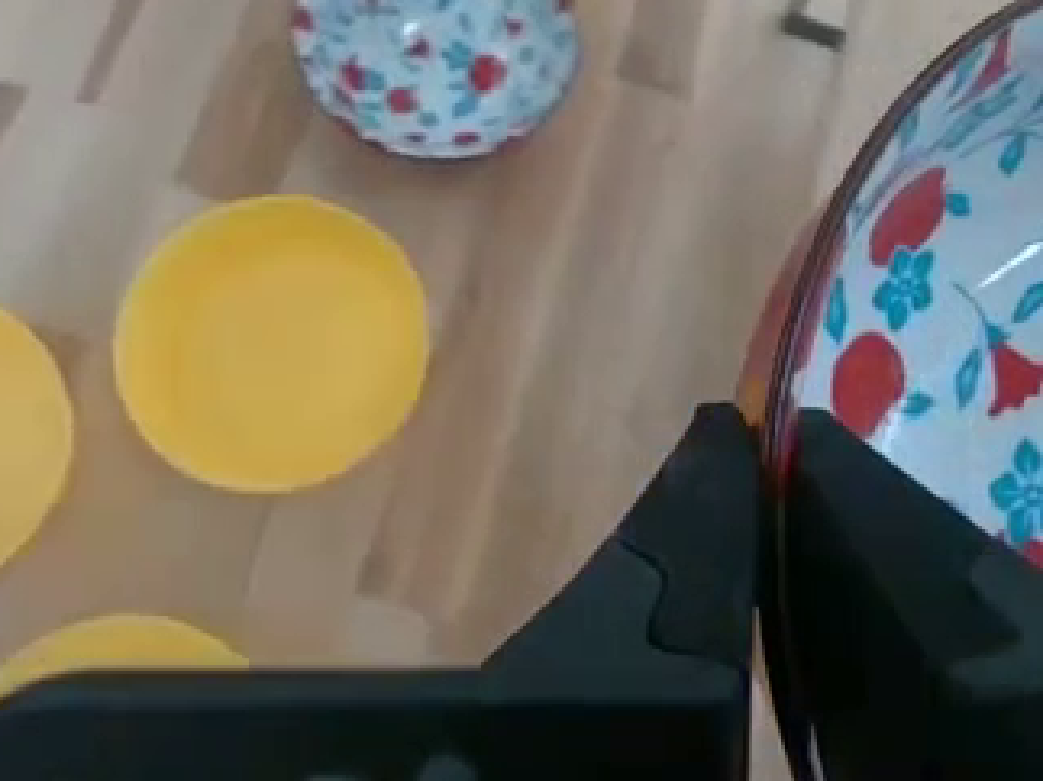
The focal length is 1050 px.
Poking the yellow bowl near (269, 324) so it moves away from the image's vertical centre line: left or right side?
right
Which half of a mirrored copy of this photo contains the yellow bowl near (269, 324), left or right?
right
